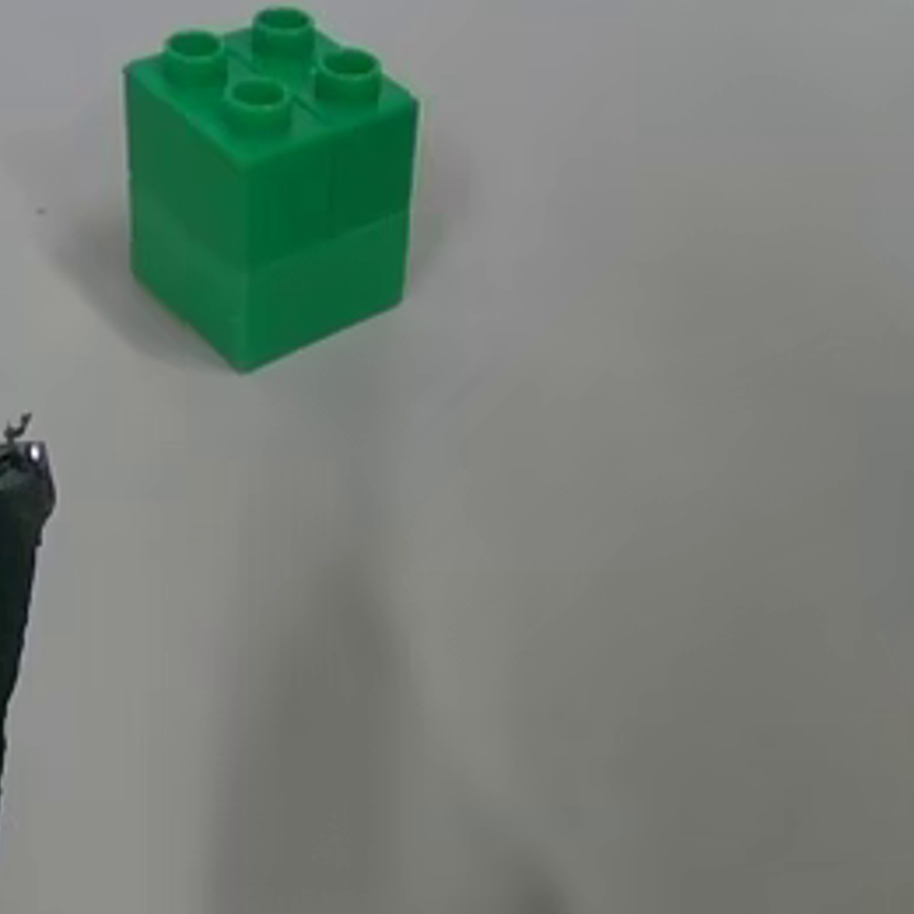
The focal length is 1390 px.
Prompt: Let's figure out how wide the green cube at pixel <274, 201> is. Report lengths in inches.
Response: 1.7

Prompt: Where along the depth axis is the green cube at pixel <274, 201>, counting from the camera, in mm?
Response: 186

